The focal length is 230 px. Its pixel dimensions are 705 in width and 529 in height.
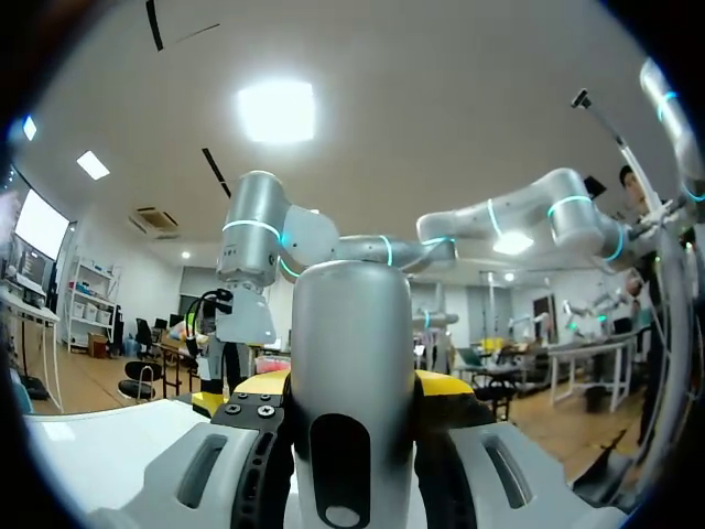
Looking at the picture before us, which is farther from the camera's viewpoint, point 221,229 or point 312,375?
point 221,229

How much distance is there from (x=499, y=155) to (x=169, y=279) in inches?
261.87

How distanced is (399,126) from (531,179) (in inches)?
65.71

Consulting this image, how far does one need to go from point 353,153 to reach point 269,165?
2.924ft

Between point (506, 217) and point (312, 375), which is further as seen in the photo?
point (506, 217)

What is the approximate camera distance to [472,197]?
2.513m

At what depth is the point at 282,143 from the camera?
1871mm

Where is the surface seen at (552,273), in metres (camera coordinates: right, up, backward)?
(4.472, -0.015, -4.002)

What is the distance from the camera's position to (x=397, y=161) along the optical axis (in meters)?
2.107

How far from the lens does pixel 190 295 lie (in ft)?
15.090

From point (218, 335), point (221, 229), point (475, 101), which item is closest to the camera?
point (218, 335)

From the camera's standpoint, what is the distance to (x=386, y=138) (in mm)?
1831

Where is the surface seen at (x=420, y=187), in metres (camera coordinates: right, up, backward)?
(0.706, 0.971, -2.470)

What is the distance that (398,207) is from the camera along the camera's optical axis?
287.6 centimetres

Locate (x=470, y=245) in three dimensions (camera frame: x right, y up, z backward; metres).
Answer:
(1.927, 0.479, -3.649)

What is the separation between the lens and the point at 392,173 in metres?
2.288

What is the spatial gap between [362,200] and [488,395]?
2.623 m

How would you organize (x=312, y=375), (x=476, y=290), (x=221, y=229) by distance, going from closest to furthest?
(x=312, y=375)
(x=221, y=229)
(x=476, y=290)

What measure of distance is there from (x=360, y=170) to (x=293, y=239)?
84.26 inches

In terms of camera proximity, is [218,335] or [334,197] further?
[334,197]

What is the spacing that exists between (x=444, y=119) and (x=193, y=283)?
5.826m

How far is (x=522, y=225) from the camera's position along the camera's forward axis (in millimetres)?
445

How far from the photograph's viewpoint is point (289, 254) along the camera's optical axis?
37.4cm
